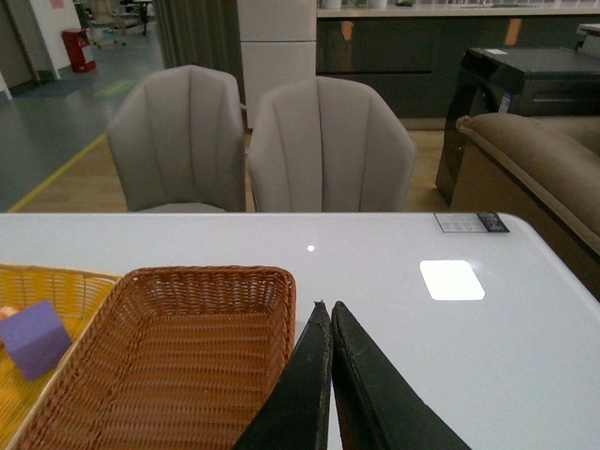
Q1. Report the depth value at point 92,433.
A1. 38.4 centimetres.

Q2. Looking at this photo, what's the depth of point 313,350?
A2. 7.8 centimetres.

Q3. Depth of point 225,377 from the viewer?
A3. 44.4 centimetres.

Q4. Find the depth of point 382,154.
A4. 102.9 centimetres.

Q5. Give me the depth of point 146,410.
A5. 41.1 centimetres.

